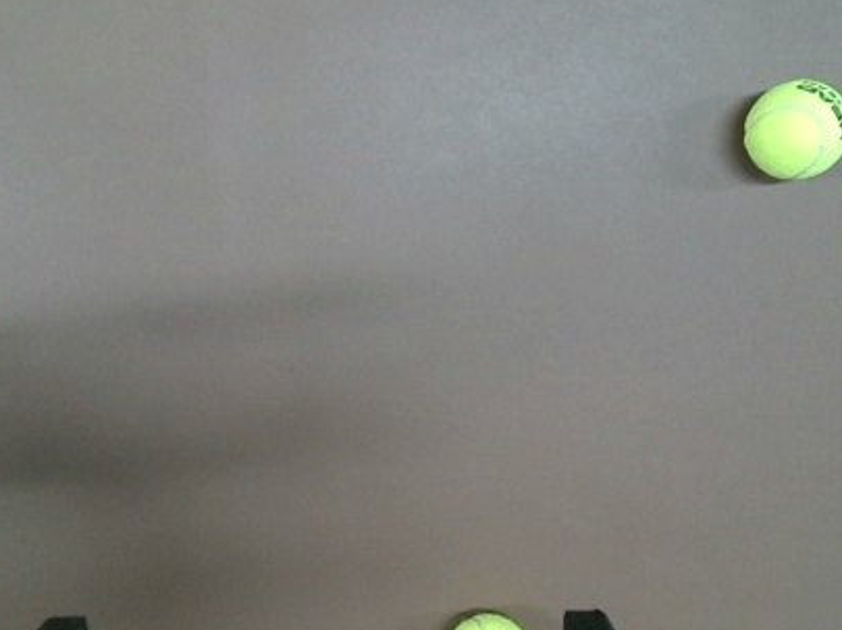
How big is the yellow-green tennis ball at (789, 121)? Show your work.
True size ≈ 6.6 cm
Edge pixels: (763, 95), (832, 164)
Size in pixels = √((832 − 763)² + (164 − 95)²) = 98 px
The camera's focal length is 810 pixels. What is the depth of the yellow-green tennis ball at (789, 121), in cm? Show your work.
Depth = focal length × true size / size in pixels = 810 × 6.6 / 98 = 54.6 cm
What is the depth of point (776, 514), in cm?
64.6
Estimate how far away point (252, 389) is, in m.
0.63
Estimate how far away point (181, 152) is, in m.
0.60
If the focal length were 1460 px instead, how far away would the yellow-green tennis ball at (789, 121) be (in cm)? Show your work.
Depth = focal length × true size / size in pixels = 1460 × 6.6 / 98 = 98.3 cm
